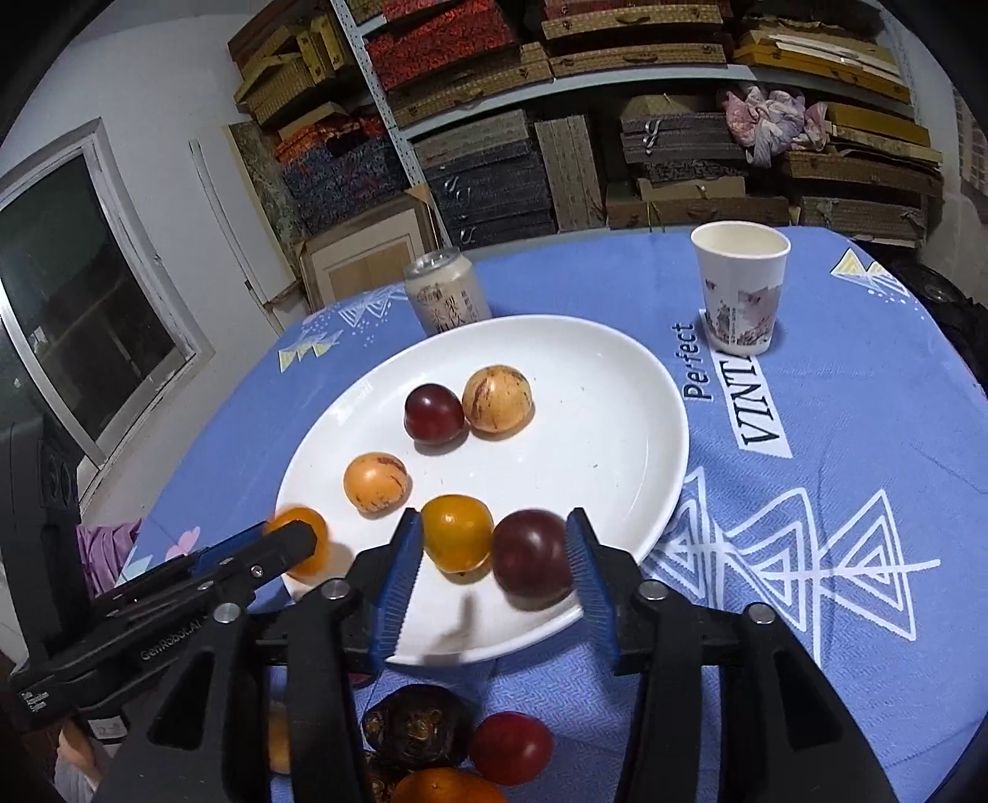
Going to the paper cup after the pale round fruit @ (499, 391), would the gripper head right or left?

right

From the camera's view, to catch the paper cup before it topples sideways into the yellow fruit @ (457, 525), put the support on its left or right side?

left

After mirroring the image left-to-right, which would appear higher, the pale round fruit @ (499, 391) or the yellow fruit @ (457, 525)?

the pale round fruit

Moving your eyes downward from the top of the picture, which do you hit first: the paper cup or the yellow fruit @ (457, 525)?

the paper cup

